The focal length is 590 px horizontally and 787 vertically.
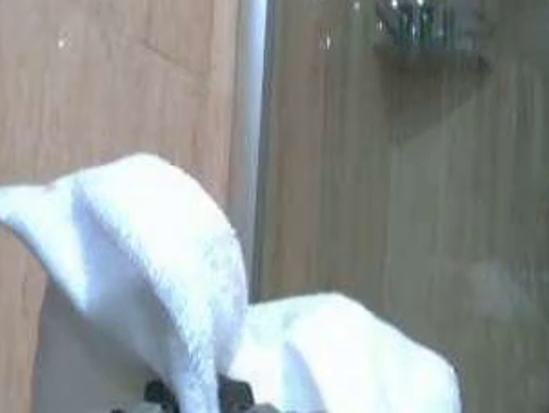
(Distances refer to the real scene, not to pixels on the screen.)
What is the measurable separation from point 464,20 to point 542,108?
0.377 ft

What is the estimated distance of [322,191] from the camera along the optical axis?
806mm

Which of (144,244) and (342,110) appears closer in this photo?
(144,244)

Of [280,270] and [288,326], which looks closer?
[288,326]

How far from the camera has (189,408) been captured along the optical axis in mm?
179

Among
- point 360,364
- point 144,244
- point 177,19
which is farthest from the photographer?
point 177,19

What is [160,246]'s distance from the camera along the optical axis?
190mm

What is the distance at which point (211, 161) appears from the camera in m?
0.77

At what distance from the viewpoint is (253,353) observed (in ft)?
0.73

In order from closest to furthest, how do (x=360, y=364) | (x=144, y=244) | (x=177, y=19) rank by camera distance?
1. (x=144, y=244)
2. (x=360, y=364)
3. (x=177, y=19)

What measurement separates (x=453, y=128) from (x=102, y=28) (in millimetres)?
416

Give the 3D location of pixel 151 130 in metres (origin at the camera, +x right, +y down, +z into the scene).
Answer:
(-0.138, -0.064, 0.655)

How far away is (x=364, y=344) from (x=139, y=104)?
451mm

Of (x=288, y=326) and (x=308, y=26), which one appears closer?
(x=288, y=326)

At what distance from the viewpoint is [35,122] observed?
19.99 inches

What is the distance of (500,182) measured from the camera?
28.40 inches

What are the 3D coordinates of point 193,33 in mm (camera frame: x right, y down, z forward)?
(-100, -159, 724)

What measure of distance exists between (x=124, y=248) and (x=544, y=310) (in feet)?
2.00

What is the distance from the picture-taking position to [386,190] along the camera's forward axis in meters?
0.77

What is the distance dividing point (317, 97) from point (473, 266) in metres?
0.25

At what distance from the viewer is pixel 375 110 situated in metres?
0.79

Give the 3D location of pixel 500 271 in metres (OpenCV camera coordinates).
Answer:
(0.244, 0.054, 0.715)

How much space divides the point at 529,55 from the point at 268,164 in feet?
1.04
